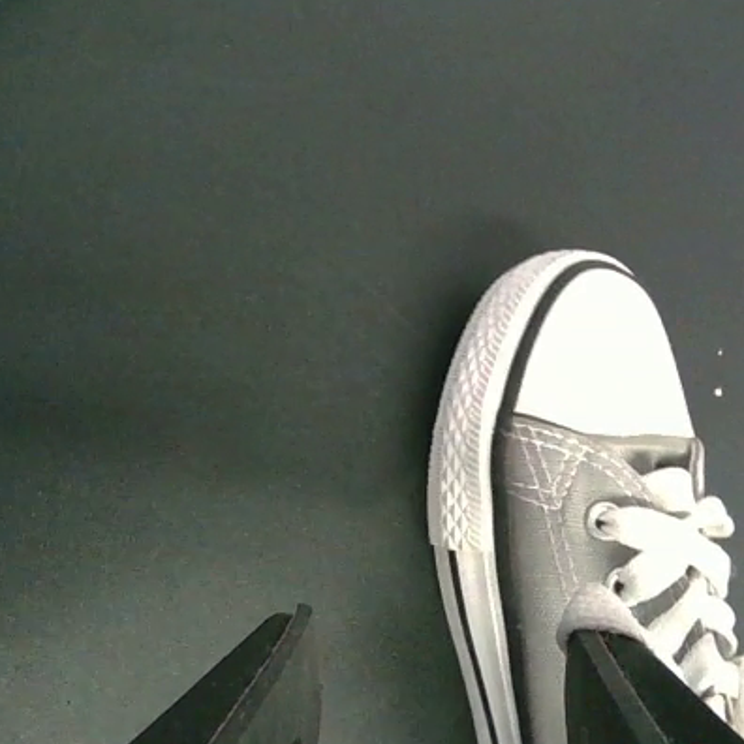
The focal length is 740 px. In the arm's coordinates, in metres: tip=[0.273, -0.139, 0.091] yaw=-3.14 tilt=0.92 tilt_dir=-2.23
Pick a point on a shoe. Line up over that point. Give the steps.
Shoe: at (575, 519)
Where the gripper would land: (201, 617)
Gap right in the image ~ 0.075 m
Gap up in the image ~ 0.023 m
Image right, in the arm's axes = (cos(yaw), sin(yaw)) = (cos(-3.14), sin(-3.14)) = (-1.000, -0.002)
Image up, in the arm's axes = (-sin(yaw), cos(yaw)) = (0.002, -1.000)
Move = gap right * image right + gap up * image up = 0.075 * (-1.000, -0.002) + 0.023 * (0.002, -1.000) = (-0.075, -0.023) m
Target = tip + move = (0.273, -0.139) + (-0.075, -0.023) = (0.198, -0.162) m
Distance to move = sqrt((-0.075)**2 + (-0.023)**2) = 0.078 m
Lined up before the move (within 0.02 m)? 0.078 >= 0.02, so no
